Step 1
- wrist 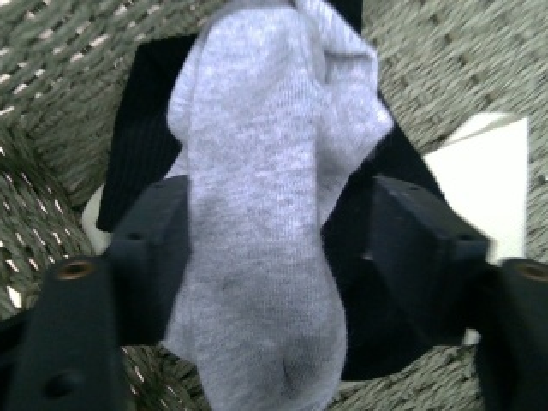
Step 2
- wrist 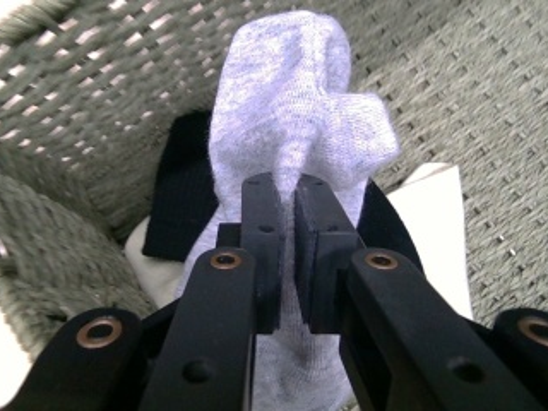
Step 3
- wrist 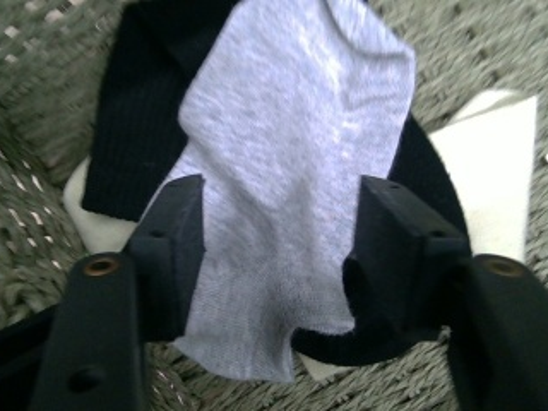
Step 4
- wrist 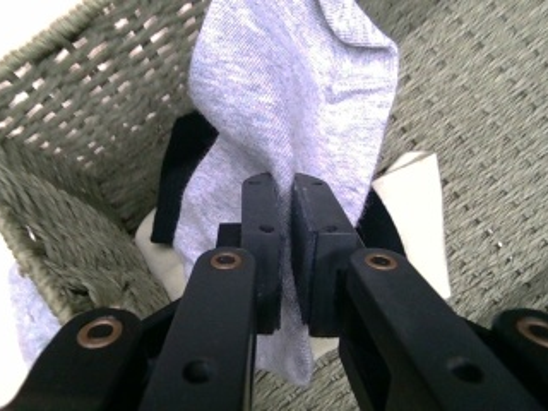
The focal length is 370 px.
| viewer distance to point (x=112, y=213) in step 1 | 143 millimeters. |
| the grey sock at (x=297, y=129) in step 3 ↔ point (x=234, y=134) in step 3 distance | 20 millimeters. |
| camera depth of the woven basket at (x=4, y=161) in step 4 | 146 millimeters. |
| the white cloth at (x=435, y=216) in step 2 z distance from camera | 201 millimeters. |
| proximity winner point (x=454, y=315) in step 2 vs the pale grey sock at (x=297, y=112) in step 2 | Point (x=454, y=315) in step 2. |
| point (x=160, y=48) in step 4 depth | 175 millimeters. |
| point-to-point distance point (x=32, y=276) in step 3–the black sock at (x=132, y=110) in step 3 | 63 millimeters. |
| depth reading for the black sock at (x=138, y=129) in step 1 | 143 millimeters. |
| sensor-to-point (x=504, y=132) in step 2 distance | 226 millimeters. |
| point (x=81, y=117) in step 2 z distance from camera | 164 millimeters. |
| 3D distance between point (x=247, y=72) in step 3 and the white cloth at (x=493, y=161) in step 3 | 100 millimeters. |
